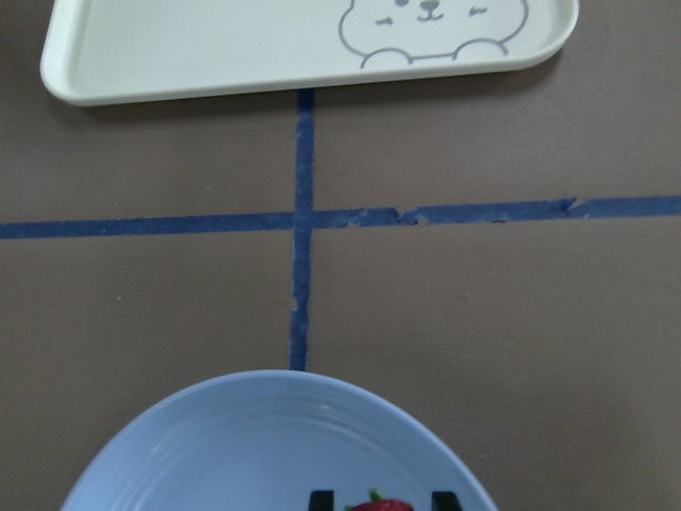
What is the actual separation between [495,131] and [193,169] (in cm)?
16.5

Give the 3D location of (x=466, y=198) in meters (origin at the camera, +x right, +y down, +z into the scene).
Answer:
(0.062, -0.028, 0.246)

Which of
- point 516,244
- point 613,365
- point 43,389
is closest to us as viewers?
point 613,365

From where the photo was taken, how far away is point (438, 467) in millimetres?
197

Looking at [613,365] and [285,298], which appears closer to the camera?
[613,365]

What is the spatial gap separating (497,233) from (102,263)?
20.9 cm

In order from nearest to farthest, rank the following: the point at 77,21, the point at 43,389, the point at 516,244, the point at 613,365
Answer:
the point at 613,365, the point at 516,244, the point at 43,389, the point at 77,21

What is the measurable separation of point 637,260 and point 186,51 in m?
0.27

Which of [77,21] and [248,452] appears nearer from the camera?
[248,452]

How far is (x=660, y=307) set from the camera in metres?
0.22

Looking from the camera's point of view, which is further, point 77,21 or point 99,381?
point 77,21

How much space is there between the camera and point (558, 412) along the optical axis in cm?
21.2

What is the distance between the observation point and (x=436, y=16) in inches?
10.85

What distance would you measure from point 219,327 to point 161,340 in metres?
0.03

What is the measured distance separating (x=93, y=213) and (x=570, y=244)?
0.835 feet

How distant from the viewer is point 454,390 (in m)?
0.22

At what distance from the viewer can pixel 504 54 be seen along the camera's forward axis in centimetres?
26.2

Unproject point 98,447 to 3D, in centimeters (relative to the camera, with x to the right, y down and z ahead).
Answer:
(-12.0, 9.5, 24.2)

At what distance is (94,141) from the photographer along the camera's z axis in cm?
29.4

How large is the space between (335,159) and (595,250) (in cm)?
13.5

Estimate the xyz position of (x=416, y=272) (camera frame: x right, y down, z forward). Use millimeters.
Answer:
(36, 9, 239)

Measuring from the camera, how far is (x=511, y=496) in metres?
0.21

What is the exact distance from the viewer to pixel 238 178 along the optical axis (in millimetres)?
270
